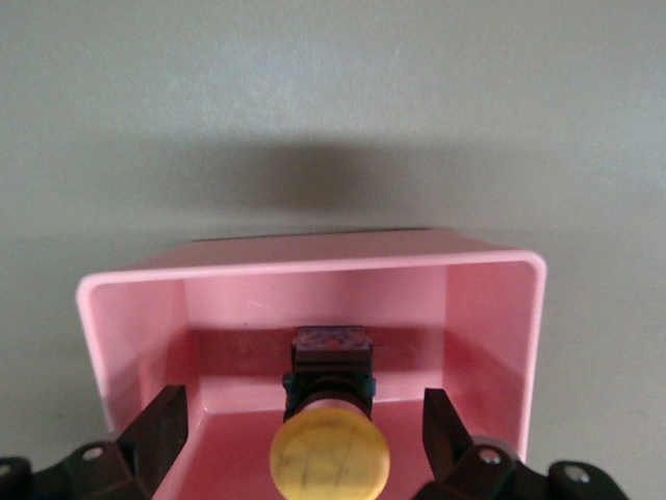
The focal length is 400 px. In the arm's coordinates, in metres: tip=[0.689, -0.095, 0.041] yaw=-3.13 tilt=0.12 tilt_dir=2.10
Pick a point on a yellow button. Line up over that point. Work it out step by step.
Yellow button: pixel (330, 443)
Spot straight below the gripper: (309, 398)
Error right in the picture ≈ 0.007 m
Error up in the picture ≈ 0.010 m (measured in the arm's xy plane; from this camera angle, the point appears below the landing spot)
Picture right, in the arm's axes = (cos(yaw), sin(yaw)) = (cos(-3.13), sin(-3.13)) = (-1.000, -0.012)
Picture up, in the arm's axes = (-sin(yaw), cos(yaw)) = (0.012, -1.000)
Move = error right * picture right + error up * picture up = 0.007 * (-1.000, -0.012) + 0.010 * (0.012, -1.000) = (-0.007, -0.010) m
Target = tip + move = (0.689, -0.095) + (-0.007, -0.010) = (0.682, -0.105) m
Length of the move = sqrt((-0.007)^2 + (-0.010)^2) = 0.012 m
Lined up already (within 0.02 m)? 0.012 < 0.02, so yes
